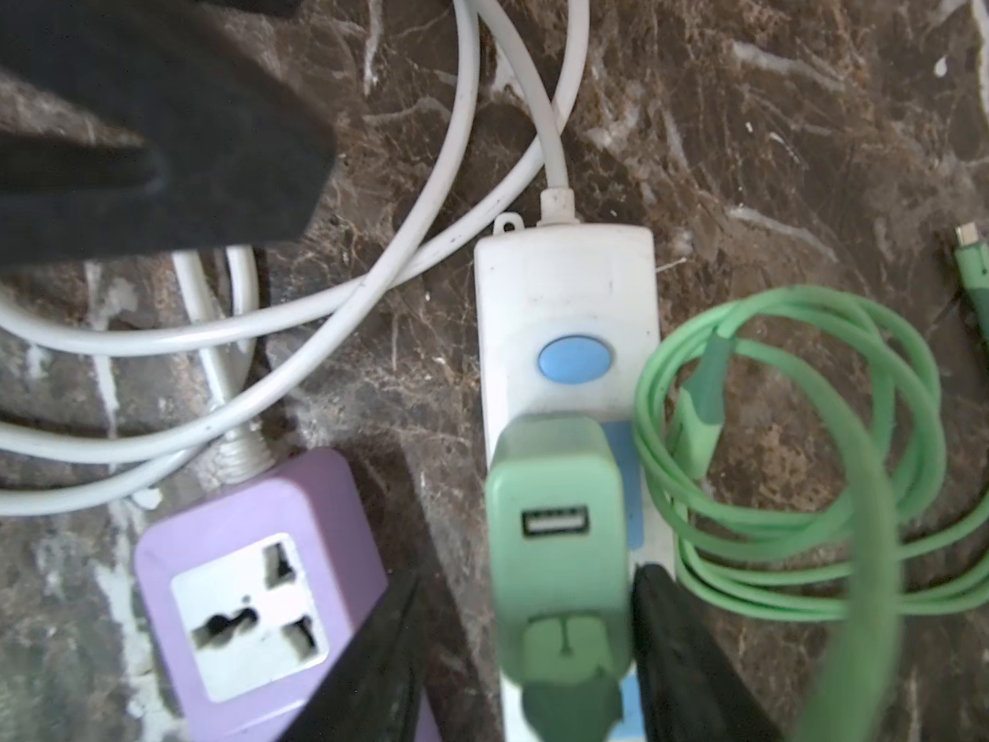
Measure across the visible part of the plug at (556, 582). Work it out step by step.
True size ≈ 2.5 cm
Opposite edges: (493, 586), (628, 578)
Size in pixels = sqrt((628 - 493)^2 + (586 - 578)^2) = 135 px
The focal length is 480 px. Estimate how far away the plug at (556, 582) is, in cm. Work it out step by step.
Distance = focal length * true size / size in pixels = 480 * 2.5 / 135 = 8.9 cm
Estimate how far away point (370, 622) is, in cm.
7.6
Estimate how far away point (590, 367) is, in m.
0.131
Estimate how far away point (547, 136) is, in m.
0.151
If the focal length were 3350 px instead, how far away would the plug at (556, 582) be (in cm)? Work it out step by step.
Distance = focal length * true size / size in pixels = 3350 * 2.5 / 135 = 62.0 cm
